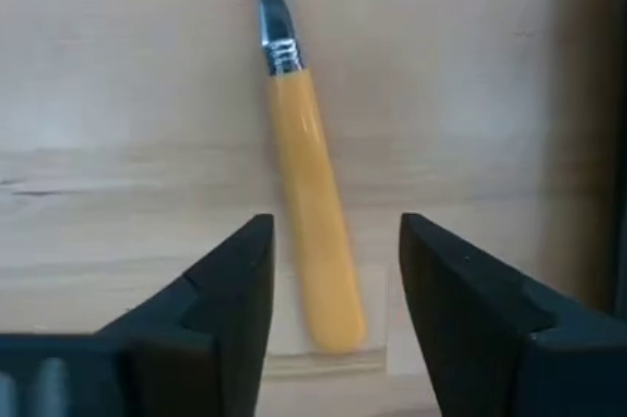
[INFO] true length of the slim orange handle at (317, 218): 10 cm.
